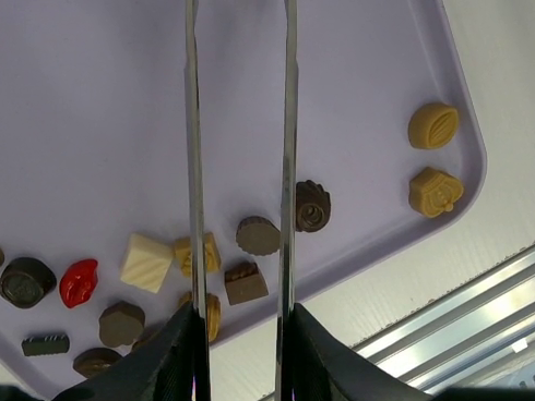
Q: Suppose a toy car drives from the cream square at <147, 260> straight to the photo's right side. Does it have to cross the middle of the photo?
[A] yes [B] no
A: [A]
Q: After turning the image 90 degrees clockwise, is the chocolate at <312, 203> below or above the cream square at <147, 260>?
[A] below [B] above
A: [A]
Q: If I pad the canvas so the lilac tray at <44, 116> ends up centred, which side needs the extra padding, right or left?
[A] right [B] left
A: [B]
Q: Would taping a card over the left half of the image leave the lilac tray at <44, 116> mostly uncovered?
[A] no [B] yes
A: [A]
